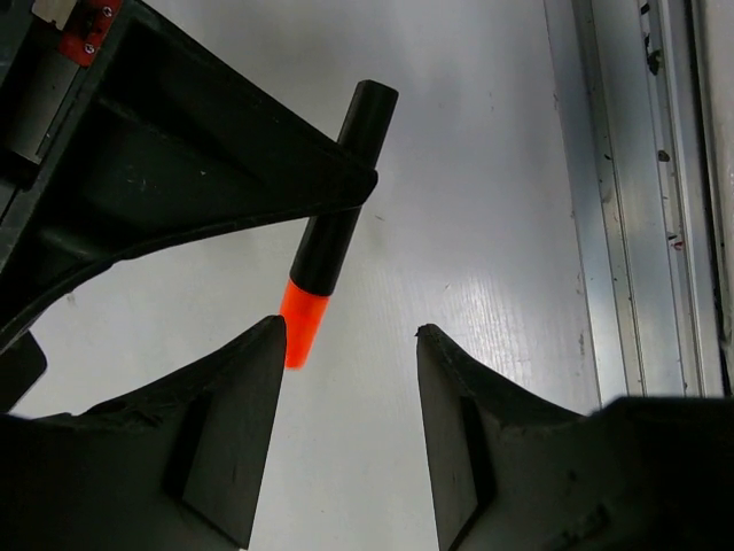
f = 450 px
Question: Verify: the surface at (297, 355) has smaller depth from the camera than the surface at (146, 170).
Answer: No.

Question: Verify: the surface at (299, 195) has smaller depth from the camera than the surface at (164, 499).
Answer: No.

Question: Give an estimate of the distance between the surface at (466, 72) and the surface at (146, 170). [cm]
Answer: 18.7 centimetres or so.

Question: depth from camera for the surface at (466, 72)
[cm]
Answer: The surface at (466, 72) sits about 24.5 centimetres away.

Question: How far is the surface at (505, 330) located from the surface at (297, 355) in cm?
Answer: Best guess: 14.9 centimetres.

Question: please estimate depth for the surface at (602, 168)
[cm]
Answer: Its depth is about 23.7 centimetres.

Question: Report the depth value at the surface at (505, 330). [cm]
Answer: 27.0 centimetres.

